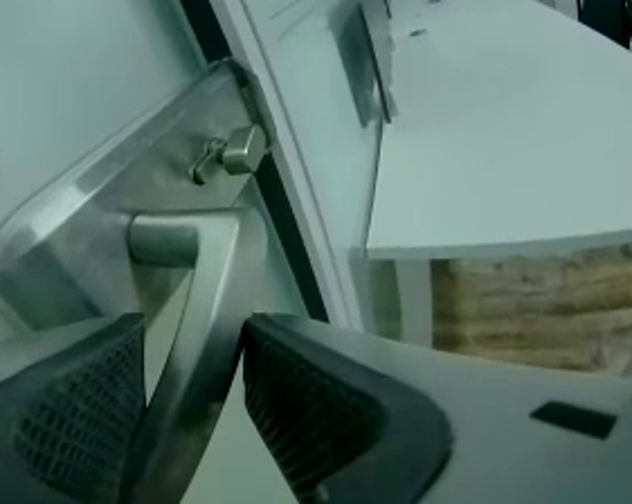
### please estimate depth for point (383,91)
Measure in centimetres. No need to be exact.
roughly 61 cm

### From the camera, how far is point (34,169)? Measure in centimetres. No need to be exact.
roughly 9 cm

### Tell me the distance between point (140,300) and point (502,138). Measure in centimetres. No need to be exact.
roughly 64 cm

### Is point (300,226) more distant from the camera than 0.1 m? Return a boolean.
true

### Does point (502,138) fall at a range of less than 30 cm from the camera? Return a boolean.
false

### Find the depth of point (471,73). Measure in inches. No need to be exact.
roughly 31 in

